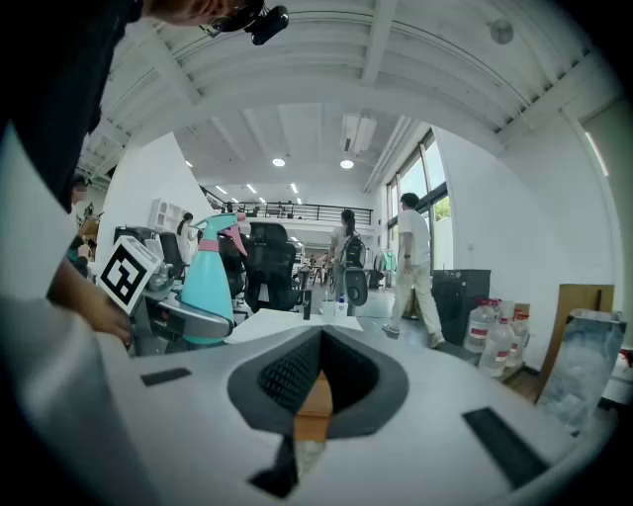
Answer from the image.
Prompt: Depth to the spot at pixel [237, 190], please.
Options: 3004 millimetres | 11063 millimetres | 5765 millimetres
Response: 5765 millimetres

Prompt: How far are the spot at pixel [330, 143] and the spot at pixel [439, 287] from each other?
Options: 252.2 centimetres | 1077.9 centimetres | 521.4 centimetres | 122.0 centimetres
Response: 521.4 centimetres

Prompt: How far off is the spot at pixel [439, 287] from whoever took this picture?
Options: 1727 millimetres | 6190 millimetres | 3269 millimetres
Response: 1727 millimetres

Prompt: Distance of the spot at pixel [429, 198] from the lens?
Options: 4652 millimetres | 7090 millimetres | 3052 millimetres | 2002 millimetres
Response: 3052 millimetres

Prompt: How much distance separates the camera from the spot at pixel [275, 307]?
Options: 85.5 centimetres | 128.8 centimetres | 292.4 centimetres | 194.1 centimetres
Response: 128.8 centimetres

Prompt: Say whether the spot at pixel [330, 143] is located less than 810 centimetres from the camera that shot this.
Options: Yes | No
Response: Yes

